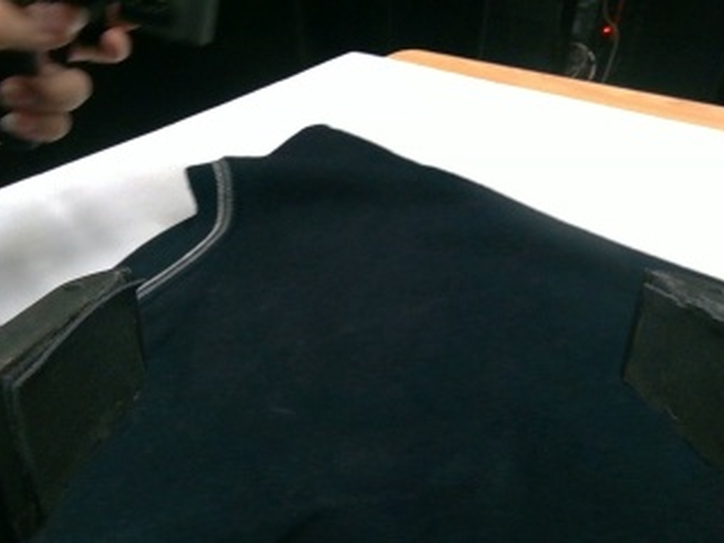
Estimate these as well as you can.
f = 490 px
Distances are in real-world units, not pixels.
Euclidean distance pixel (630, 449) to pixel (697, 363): 5 inches.
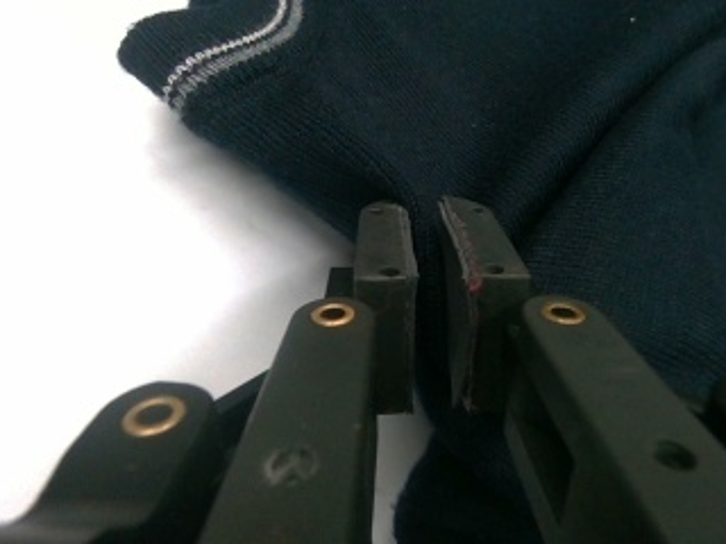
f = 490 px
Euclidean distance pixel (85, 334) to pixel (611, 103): 6 inches.
